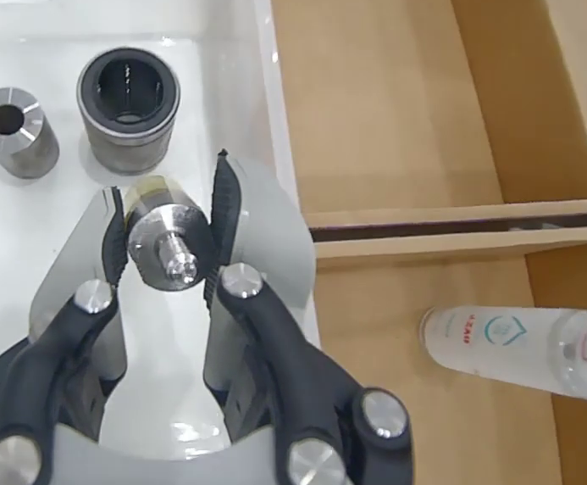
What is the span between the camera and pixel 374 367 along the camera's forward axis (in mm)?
284

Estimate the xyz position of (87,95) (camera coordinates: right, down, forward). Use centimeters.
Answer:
(-10.0, -7.1, 17.6)

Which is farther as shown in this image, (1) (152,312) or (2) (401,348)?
(2) (401,348)

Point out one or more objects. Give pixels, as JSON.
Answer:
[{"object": "stud", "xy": [163, 250]}]

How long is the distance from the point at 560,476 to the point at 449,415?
0.311ft

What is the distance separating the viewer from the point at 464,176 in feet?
1.07

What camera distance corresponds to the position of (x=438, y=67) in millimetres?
334

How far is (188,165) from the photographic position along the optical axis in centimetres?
25.8

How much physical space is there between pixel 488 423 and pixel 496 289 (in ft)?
0.28

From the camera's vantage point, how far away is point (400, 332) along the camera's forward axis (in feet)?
0.96

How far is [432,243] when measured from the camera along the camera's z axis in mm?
231

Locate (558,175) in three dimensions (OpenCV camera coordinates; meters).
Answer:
(0.168, -0.044, 0.298)

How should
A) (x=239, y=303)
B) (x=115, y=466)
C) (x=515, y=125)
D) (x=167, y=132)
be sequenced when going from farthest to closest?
(x=515, y=125) → (x=167, y=132) → (x=239, y=303) → (x=115, y=466)

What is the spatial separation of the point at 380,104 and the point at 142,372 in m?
0.25

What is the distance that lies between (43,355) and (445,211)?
8.41 inches

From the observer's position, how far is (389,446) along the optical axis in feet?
0.25

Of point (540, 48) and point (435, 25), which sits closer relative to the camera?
point (540, 48)

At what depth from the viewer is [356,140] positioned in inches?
11.86
